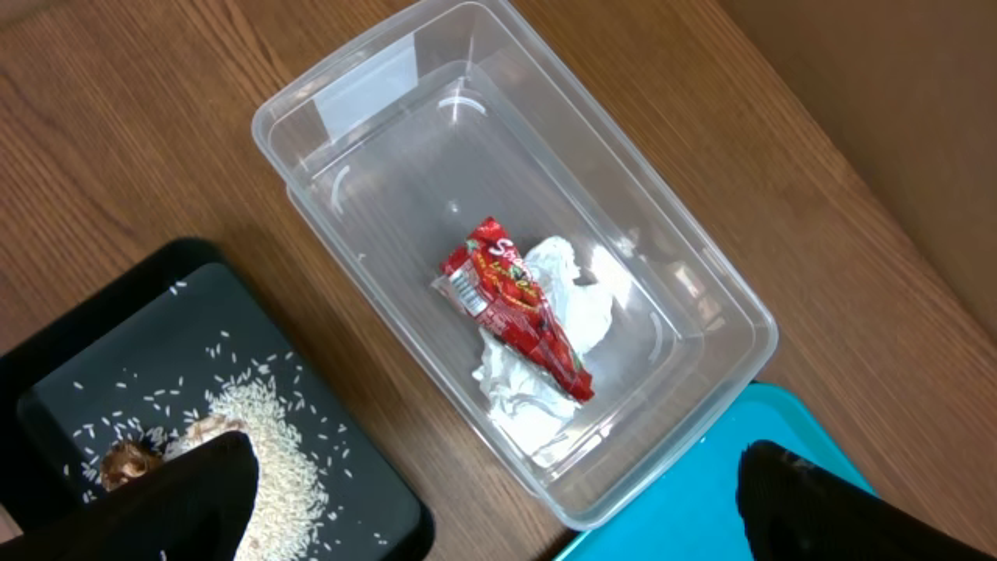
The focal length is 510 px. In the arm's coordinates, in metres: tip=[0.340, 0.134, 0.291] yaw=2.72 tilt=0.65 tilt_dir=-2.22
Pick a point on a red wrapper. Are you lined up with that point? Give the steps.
Red wrapper: pixel (493, 289)
Going straight down, the gripper lands at: (431, 393)
Error right in the picture: about 0.036 m
Error up in the picture: about 0.071 m
Picture right, in the arm's axes = (cos(yaw), sin(yaw)) = (cos(2.72), sin(2.72)) = (-0.912, 0.409)
Picture up, in the arm's axes = (-sin(yaw), cos(yaw)) = (-0.409, -0.912)
Move = error right * picture right + error up * picture up = 0.036 * (-0.912, 0.409) + 0.071 * (-0.409, -0.912) = (-0.062, -0.050) m
Target = tip + move = (0.340, 0.134) + (-0.062, -0.050) = (0.278, 0.084) m
Length of the move = sqrt((-0.062)^2 + (-0.050)^2) = 0.080 m
Lined up (within 0.02 m)? 0.080 >= 0.02, so no
